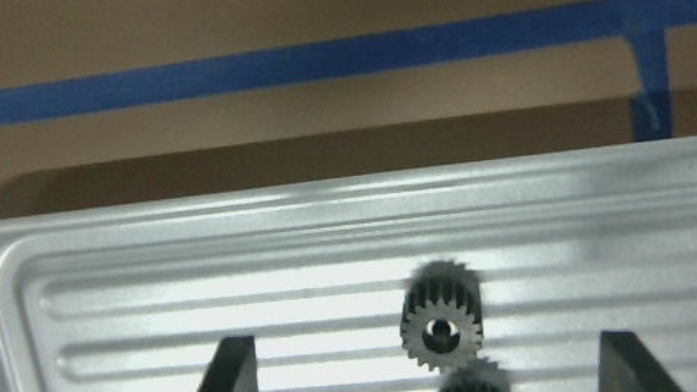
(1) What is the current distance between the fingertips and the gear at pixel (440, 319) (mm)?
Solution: 15 mm
